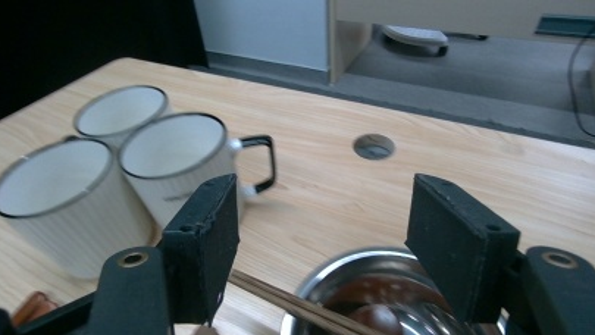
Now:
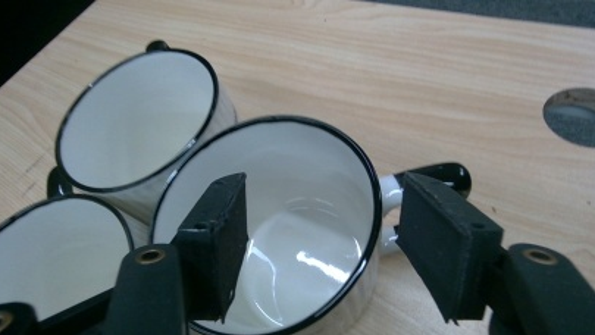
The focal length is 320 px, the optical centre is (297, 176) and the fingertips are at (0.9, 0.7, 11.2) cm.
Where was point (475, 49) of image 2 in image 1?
[327, 113]
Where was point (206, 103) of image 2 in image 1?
[157, 105]
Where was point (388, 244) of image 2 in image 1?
[249, 194]
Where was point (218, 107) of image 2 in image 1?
[165, 108]
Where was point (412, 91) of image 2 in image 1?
[287, 131]
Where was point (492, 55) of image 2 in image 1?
[335, 116]
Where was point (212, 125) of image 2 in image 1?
[160, 115]
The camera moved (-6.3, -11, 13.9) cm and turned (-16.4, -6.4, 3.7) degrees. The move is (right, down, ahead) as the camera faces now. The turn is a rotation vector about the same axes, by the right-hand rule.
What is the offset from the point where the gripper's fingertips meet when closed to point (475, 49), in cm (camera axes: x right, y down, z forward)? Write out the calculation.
In image 1: (327, 113)
Lens distortion: small
Corrected for the turn = (327, 113) rotated by (16.4, 6.4, -3.7) degrees = (361, 4)
Disparity in x = 361 - 475 = -114 px
Pixels from centre = 361 - 297 = 64 px
Depth = (focal length * move right - pixels from centre * move ahead) / disparity = (320 * (-6.3) - 64 * 13.9) / (-114) = (-2016 - 889.6) / (-114) = -2905.6 / (-114) = 25.5 cm
Right of the camera = (x - centre x) * depth / focal length = (475 - 297) * 25.5 / 320 = 14.2 cm
Down from the camera = (y - centre y) * depth / focal length = (49 - 176) * 25.5 / 320 = -10.1 cm
Offset = (right, down, depth) - fingertips = (14.2, -10.1, 25.5) - (0.9, 0.7, 11.2) = (13.3, -10.8, 14.3) cm
Between the fingers? no
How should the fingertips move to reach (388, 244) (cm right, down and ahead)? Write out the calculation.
In image 1: (249, 194)
Lens distortion: small
Corrected for the turn = (249, 194) rotated by (16.4, 6.4, -3.7) degrees = (283, 103)
Disparity in y = 103 - 244 = -141 px
Pixels from centre = 103 - 176 = -73 px
Depth = (focal length * move down - pixels from centre * move ahead) / disparity = (320 * (-11) - (-73) * 13.9) / (-141) = (-3520 - (-1014.7)) / (-141) = -2505.3 / (-141) = 17.8 cm
Right of the camera = (x - centre x) * depth / focal length = (388 - 297) * 17.8 / 320 = 5.1 cm
Down from the camera = (y - centre y) * depth / focal length = (244 - 176) * 17.8 / 320 = 3.8 cm
Offset = (right, down, depth) - fingertips = (5.1, 3.8, 17.8) - (0.9, 0.7, 11.2) = (4.2, 3.1, 6.6) cm
Between the fingers? no
